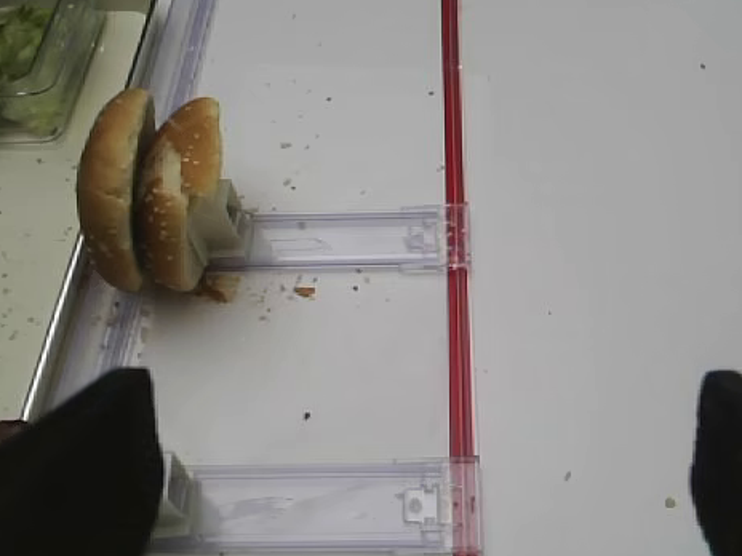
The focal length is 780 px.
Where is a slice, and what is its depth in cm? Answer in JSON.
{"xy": [123, 127], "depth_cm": 31.8}
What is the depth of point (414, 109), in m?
0.45
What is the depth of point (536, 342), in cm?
35.5
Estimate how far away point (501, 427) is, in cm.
33.2
